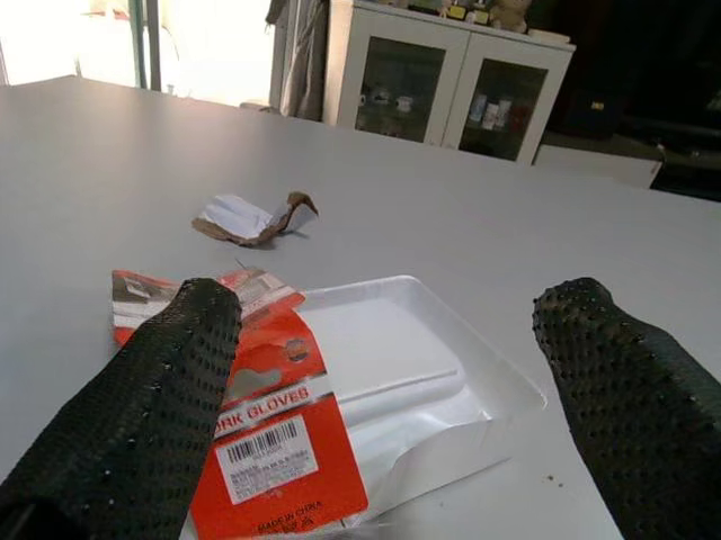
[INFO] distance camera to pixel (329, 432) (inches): 6.3
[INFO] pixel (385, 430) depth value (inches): 7.6
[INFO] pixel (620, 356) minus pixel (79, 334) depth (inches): -5.5
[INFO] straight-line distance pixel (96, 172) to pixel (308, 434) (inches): 12.9
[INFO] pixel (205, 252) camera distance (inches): 11.8
